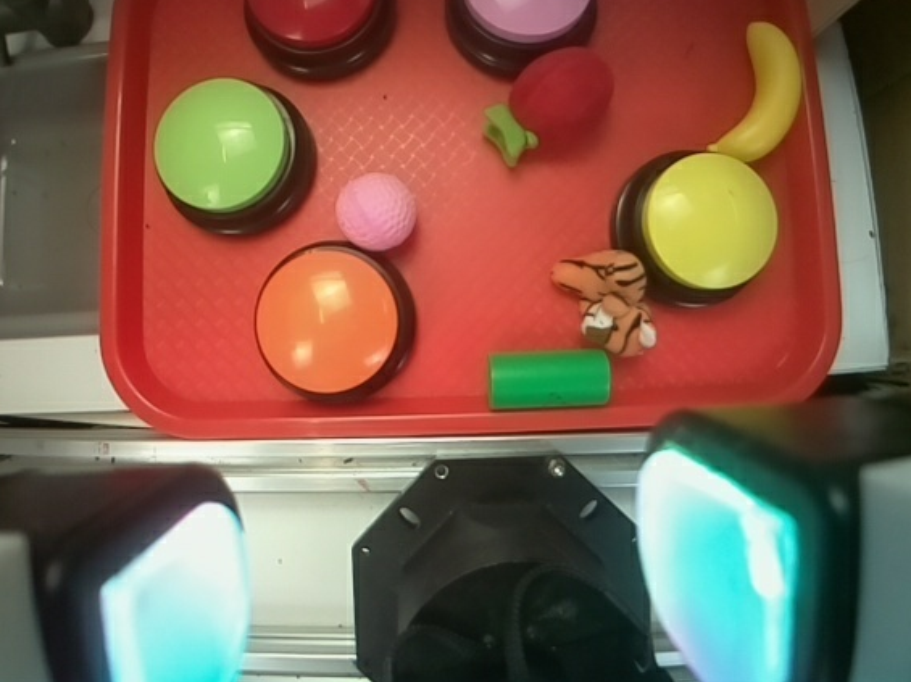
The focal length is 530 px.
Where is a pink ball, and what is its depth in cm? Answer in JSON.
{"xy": [376, 210], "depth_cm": 26.2}
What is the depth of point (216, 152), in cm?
26.4
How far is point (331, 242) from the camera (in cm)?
28.1
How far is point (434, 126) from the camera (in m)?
0.298
